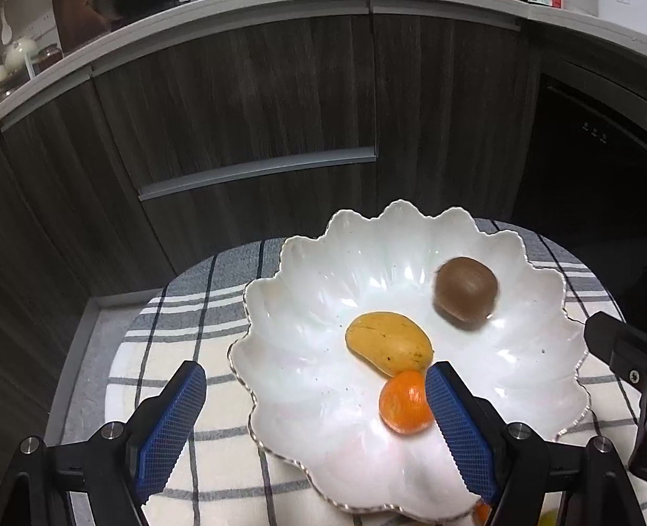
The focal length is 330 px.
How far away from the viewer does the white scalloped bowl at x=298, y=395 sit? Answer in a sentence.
That's 24.6 centimeters.
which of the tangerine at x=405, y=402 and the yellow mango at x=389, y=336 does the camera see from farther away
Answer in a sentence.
The yellow mango is the farther one.
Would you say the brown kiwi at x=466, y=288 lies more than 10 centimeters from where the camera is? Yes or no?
Yes.
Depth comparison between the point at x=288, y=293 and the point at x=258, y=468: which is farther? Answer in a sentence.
The point at x=288, y=293 is deeper.
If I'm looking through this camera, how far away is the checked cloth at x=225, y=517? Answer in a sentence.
It's roughly 18.4 centimeters from the lens.
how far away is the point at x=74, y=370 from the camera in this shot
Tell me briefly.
Estimated at 78.9 centimeters.
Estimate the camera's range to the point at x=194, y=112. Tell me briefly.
61.7 centimeters, roughly.
